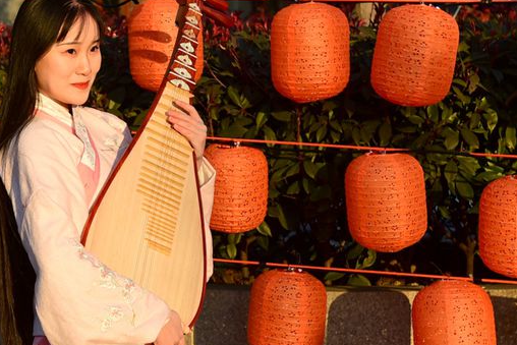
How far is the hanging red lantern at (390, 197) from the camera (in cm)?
397.5
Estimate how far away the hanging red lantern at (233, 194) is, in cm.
412.9
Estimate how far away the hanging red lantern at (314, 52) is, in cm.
398.0
